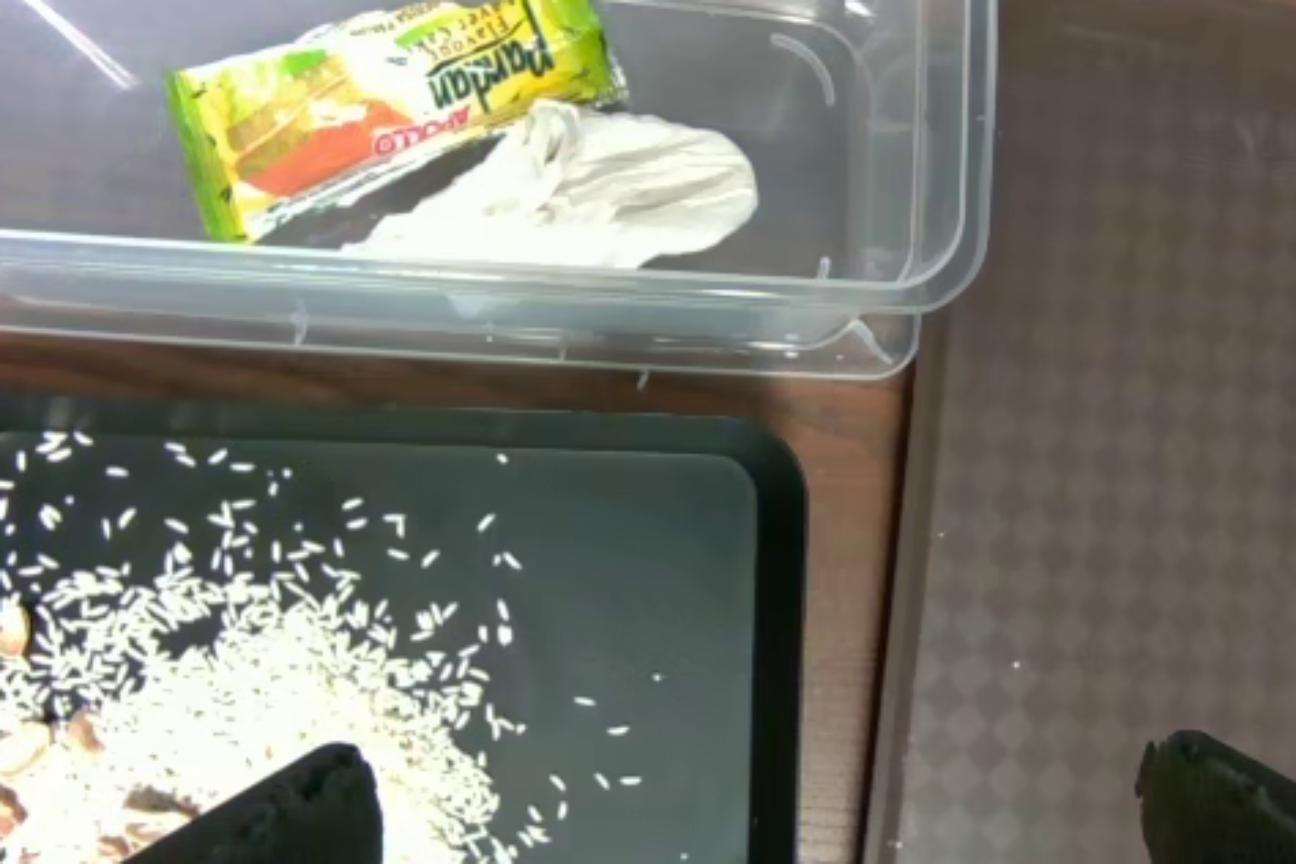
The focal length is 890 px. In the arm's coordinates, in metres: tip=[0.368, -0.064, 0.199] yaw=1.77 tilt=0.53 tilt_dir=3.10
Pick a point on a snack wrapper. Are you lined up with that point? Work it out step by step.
Snack wrapper: pixel (318, 116)
Going straight down, the gripper lands at: (664, 607)
Gap right in the image ≈ -0.110 m
Gap up in the image ≈ 0.152 m
Image right, in the arm's axes = (cos(yaw), sin(yaw)) = (cos(1.77), sin(1.77)) = (-0.198, 0.980)
Image up, in the arm's axes = (-sin(yaw), cos(yaw)) = (-0.980, -0.198)
Move = gap right * image right + gap up * image up = -0.110 * (-0.198, 0.980) + 0.152 * (-0.980, -0.198) = (-0.127, -0.138) m
Goal = tip + move = (0.368, -0.064) + (-0.127, -0.138) = (0.241, -0.202) m
Length of the move = sqrt((-0.127)^2 + (-0.138)^2) = 0.188 m
Lined up (within 0.02 m)? 0.188 >= 0.02, so no
